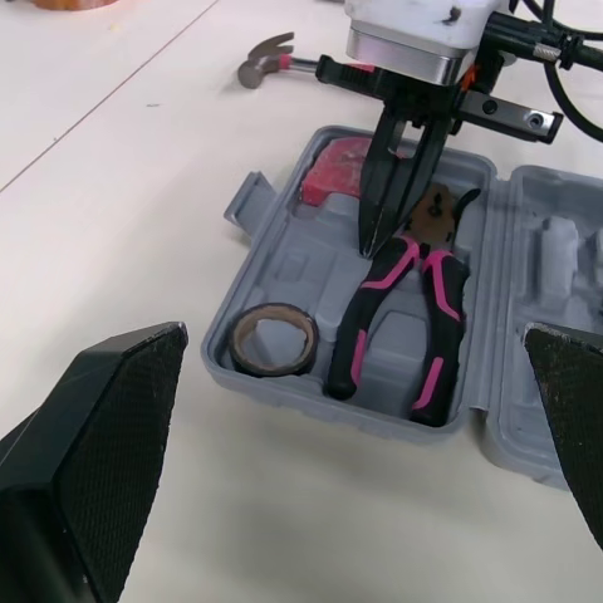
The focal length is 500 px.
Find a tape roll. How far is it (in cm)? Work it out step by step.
Location: (284, 313)
Opposite edges: (229, 339), (318, 339)
Span in the image = 318 − 229 = 89 px
Real span ≈ 4.2 cm
Distance from the camera = focal length × real span ÷ span in the image = 500 × 4.2 ÷ 89 = 23.6 cm
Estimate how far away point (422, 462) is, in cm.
20.8
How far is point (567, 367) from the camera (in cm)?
8.6
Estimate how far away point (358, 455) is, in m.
0.209
